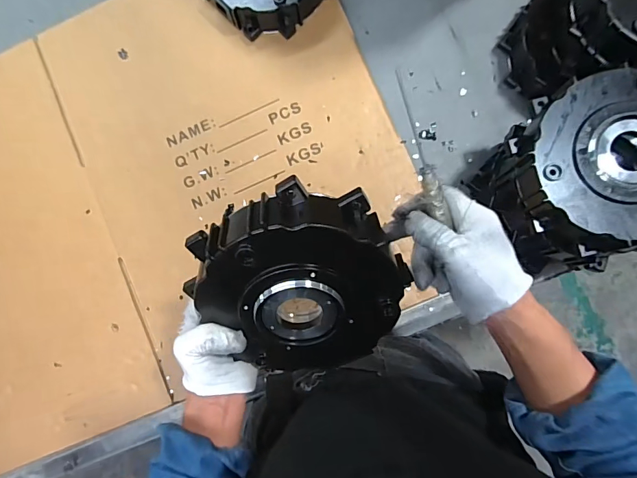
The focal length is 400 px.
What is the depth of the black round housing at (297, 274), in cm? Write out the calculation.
Edges: (199, 319), (377, 214)
True size ≈ 18.2 cm
Size in the image = √((377 − 199)² + (319 − 214)²) = 207 px
Distance from the camera = focal length × true size / size in the image = 400 × 18.2 / 207 = 35.2 cm
